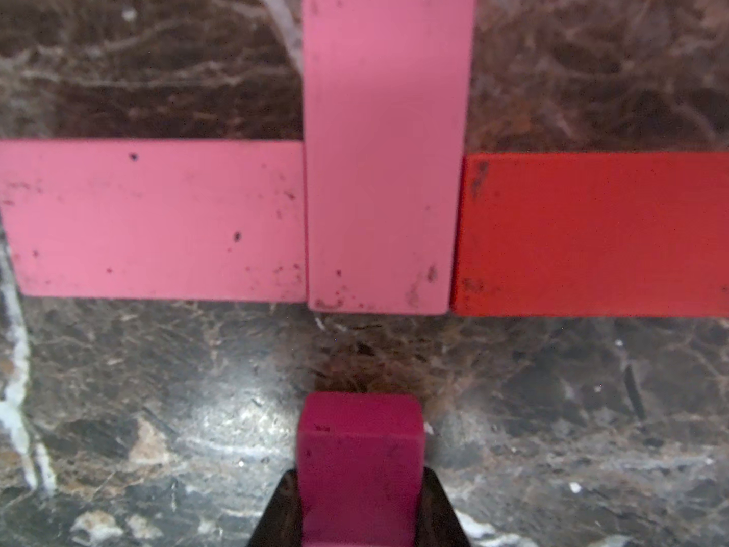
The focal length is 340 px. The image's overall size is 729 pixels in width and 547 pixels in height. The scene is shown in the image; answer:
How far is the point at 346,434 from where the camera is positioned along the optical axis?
7.5 centimetres

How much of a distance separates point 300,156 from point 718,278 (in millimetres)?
83

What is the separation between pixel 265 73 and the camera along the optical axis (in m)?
0.074

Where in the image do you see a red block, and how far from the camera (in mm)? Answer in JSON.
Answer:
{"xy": [626, 233], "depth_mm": 67}

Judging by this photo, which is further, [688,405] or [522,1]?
[688,405]

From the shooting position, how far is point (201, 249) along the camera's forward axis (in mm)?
67

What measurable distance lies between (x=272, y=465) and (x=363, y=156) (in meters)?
0.083

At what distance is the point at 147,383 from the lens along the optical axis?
0.090 meters

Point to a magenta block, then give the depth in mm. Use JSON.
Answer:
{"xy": [358, 440], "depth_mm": 75}

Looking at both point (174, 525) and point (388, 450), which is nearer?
point (388, 450)

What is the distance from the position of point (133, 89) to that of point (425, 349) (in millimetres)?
87

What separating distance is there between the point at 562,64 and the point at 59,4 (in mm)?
104

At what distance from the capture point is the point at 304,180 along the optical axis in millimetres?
65

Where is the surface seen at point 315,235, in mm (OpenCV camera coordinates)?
(-10, -7, 67)

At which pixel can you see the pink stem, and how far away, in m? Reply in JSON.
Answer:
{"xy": [385, 149], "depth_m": 0.063}

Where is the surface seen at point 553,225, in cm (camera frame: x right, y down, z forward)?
(3.5, -0.8, 6.6)

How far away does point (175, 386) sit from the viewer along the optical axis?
0.091m

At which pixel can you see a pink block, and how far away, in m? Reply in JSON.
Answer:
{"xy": [149, 218], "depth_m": 0.066}

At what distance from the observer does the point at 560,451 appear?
0.313 ft

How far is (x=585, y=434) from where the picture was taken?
94 millimetres

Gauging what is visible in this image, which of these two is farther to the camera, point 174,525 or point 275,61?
point 174,525
